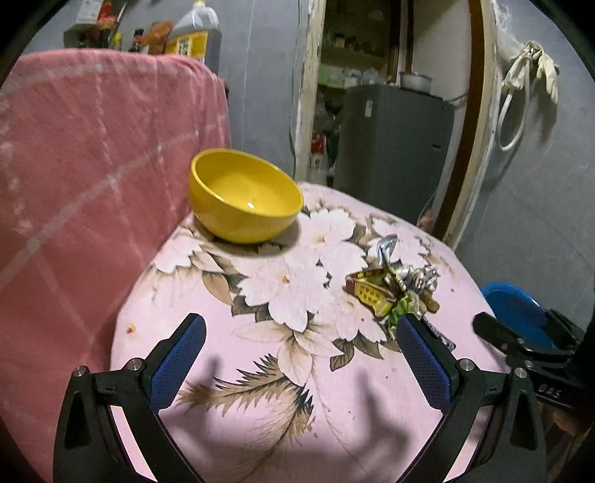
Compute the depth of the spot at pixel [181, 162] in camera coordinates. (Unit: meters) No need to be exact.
Estimated at 0.28 meters.
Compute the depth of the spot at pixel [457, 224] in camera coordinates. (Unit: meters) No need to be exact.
Estimated at 0.82 meters.
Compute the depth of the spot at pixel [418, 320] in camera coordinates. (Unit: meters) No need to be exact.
Estimated at 0.10 meters.
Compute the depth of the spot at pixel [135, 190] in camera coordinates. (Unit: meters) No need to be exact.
Estimated at 0.19 meters.
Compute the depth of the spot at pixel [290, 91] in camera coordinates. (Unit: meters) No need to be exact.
Estimated at 0.53 meters.
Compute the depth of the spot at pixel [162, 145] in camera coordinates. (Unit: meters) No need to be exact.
Estimated at 0.23 meters.
